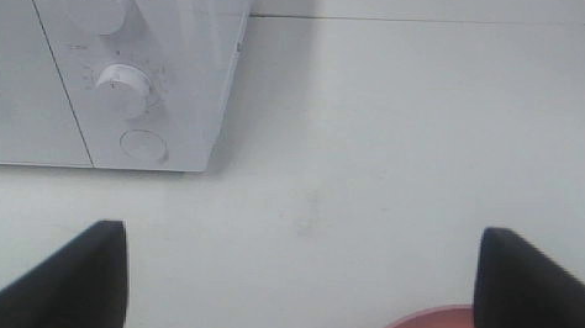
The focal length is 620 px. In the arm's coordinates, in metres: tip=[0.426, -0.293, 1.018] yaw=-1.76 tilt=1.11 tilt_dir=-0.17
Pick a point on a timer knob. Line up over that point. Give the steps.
Timer knob: pixel (100, 0)
Spot straight below the gripper: below the image
Error right in the image: about -0.123 m
Error up in the image: about 0.242 m
Image right, in the arm's axes = (cos(yaw), sin(yaw)) = (cos(-1.76), sin(-1.76)) = (-0.188, -0.982)
Image up, in the arm's axes = (-sin(yaw), cos(yaw)) = (0.982, -0.188)
Move = error right * image right + error up * image up = -0.123 * (-0.188, -0.982) + 0.242 * (0.982, -0.188) = (0.261, 0.075) m
New position = tip + move = (0.426, -0.293) + (0.261, 0.075) = (0.687, -0.218) m
Distance to move = sqrt(0.261^2 + 0.075^2) = 0.272 m
Lined up to begin with (within 0.02 m)? 0.272 >= 0.02, so no
